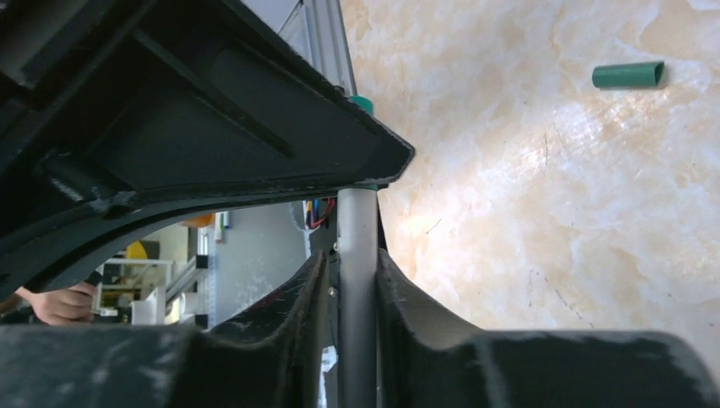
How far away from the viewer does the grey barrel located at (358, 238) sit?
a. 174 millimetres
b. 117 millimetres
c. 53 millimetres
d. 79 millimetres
b. 117 millimetres

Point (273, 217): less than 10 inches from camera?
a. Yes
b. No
b. No

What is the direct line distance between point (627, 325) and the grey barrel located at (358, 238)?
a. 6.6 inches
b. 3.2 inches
a. 6.6 inches

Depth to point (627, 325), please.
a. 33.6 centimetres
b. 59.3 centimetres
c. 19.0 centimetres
c. 19.0 centimetres

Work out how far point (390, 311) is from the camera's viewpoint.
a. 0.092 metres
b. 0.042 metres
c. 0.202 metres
a. 0.092 metres

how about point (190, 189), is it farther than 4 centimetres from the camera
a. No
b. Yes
b. Yes

